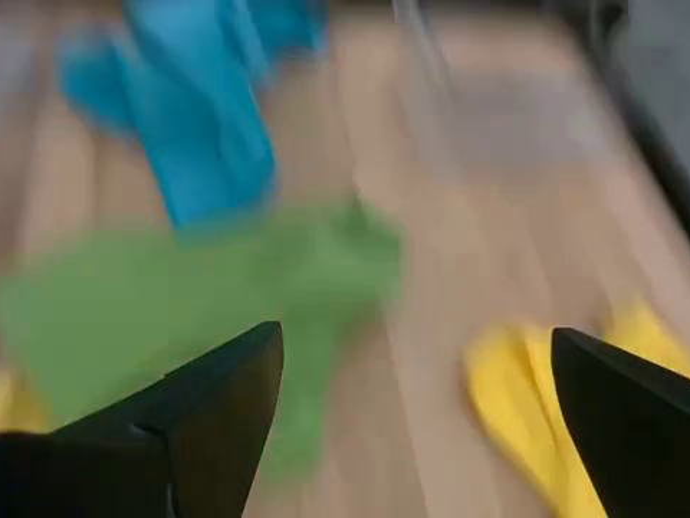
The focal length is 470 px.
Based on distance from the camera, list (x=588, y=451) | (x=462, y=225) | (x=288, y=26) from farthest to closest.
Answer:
(x=288, y=26)
(x=462, y=225)
(x=588, y=451)

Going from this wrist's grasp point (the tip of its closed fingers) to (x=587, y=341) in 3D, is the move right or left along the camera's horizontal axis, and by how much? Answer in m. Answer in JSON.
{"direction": "right", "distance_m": 0.031}

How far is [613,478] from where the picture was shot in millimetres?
80

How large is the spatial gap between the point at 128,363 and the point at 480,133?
1.139 ft

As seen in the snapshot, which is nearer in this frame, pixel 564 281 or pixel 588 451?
pixel 588 451

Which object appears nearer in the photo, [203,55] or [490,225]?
[203,55]

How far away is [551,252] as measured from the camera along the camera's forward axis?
0.37 metres

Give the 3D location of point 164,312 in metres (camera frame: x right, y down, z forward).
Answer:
(-0.103, 0.031, 0.275)

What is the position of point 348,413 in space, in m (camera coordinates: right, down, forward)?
(0.003, 0.096, 0.290)

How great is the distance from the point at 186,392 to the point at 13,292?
0.855 feet

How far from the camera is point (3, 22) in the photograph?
1.381ft

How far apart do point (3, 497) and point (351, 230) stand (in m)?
0.31

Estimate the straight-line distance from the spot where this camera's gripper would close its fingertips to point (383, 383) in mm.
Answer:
203

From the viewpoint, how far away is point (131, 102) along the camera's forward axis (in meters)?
0.35

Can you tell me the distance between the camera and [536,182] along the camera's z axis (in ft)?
1.35

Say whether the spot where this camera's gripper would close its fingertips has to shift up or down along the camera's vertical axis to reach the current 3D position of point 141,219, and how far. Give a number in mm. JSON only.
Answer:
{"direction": "up", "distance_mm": 47}

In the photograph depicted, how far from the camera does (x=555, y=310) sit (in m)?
0.34

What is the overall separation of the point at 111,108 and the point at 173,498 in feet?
1.23

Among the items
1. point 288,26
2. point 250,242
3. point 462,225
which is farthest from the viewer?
point 288,26

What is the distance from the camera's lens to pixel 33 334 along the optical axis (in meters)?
0.26

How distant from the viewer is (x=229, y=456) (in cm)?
7.8

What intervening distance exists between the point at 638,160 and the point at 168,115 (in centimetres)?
43.1

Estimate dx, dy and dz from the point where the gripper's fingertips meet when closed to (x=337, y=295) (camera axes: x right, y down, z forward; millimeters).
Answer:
(-23, 3, 175)

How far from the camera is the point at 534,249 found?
1.219 feet

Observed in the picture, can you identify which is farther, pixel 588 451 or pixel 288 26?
pixel 288 26

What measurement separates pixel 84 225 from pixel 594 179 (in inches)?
16.76

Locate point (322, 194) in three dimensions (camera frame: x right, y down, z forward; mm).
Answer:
(-17, -51, 372)
